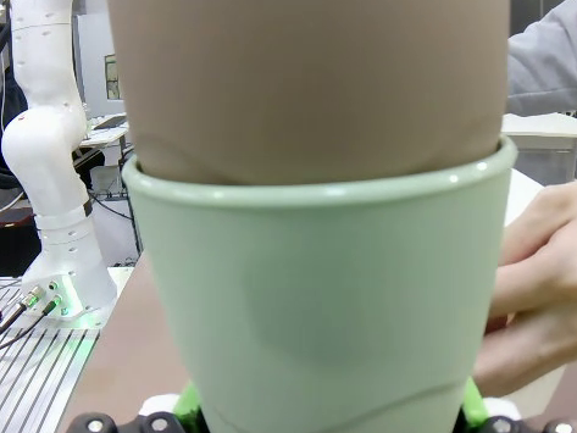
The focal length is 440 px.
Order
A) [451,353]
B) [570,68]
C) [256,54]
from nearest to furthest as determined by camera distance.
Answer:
1. [256,54]
2. [451,353]
3. [570,68]

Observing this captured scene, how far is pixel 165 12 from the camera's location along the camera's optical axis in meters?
0.05

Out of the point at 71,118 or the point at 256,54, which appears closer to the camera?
the point at 256,54

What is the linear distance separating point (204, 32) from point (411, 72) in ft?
0.09

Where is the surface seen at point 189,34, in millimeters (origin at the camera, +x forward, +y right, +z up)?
(54, -13, 24)

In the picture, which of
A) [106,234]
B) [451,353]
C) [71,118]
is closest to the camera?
[451,353]

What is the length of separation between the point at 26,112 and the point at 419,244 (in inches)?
29.37

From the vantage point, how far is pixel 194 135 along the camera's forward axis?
2.39 inches

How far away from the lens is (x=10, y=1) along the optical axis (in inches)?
72.66

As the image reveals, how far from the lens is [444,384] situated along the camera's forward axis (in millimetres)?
78

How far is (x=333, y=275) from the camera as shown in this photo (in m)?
0.06

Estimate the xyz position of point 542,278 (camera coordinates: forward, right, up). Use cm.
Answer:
(14.2, 9.4, -2.3)

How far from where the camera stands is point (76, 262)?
2.510 ft

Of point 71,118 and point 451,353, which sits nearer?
point 451,353

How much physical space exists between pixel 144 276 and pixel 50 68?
396 mm

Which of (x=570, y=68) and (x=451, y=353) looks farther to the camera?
(x=570, y=68)

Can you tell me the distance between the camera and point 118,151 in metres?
2.48

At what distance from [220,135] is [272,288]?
2.3 cm

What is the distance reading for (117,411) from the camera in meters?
0.39

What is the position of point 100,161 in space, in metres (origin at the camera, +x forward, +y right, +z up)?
(2.720, -1.255, 0.369)

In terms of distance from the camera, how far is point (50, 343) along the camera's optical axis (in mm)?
709

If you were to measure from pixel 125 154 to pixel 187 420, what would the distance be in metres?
2.52

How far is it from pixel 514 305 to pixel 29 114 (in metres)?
0.73
